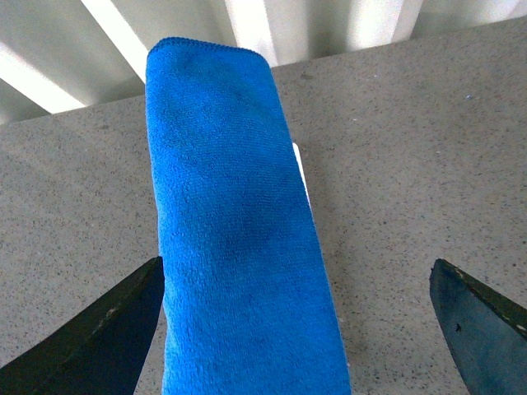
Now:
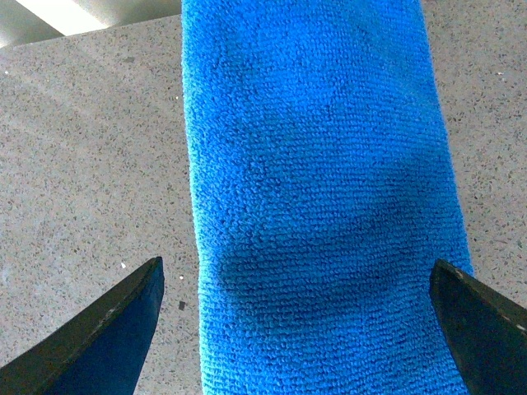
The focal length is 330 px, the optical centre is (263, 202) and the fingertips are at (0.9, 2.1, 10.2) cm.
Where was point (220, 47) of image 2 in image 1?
[165, 104]
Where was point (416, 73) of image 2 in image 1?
[271, 114]
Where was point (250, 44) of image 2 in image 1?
[180, 102]
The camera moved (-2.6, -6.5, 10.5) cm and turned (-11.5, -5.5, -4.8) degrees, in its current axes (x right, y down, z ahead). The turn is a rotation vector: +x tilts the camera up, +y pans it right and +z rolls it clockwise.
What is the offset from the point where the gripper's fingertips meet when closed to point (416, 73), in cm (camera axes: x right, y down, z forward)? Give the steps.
Match in image 1: (271, 114)
Lens distortion: small
Corrected for the turn = (271, 114) rotated by (11.5, 5.5, 4.8) degrees = (316, 39)
Parallax in x = 316 - 416 = -100 px
Pixels from centre = 316 - 263 = 53 px
Depth = (focal length * move right - pixels from centre * move ahead) / parallax = (330 * (-2.6) - 53 * 10.5) / (-100) = (-858 - 556.5) / (-100) = -1414.5 / (-100) = 14.1 cm
Right of the camera = (x - centre x) * depth / focal length = (416 - 263) * 14.1 / 330 = 6.5 cm
Down from the camera = (y - centre y) * depth / focal length = (73 - 202) * 14.1 / 330 = -5.5 cm
From the fingertips = (right, down, depth) - fingertips = (6.5, -5.5, 14.1) - (0.9, 2.1, 10.2) = (5.6, -7.6, 3.9) cm
Between the fingers? no
